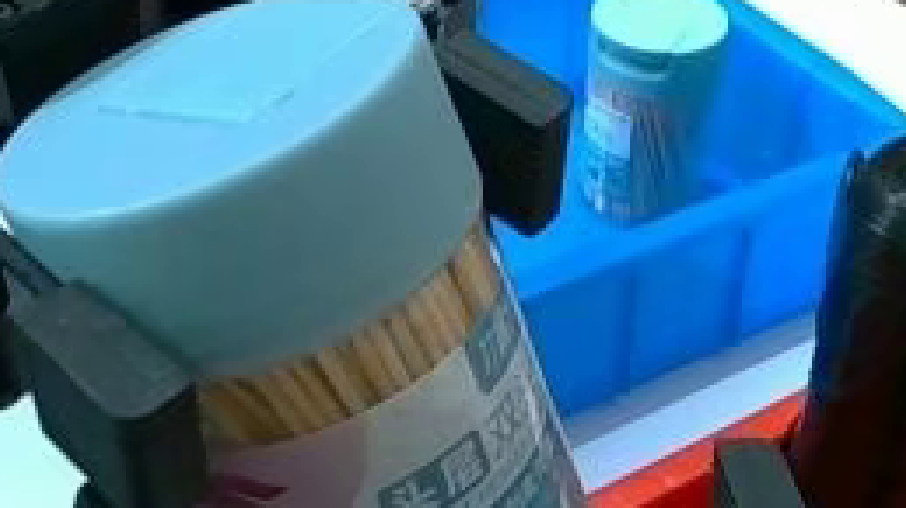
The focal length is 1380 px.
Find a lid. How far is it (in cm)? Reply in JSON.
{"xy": [253, 180], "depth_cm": 12.9}
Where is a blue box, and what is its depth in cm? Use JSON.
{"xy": [627, 303], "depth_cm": 42.3}
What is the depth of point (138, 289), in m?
0.132
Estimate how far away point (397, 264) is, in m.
0.136
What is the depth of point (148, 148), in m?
0.137
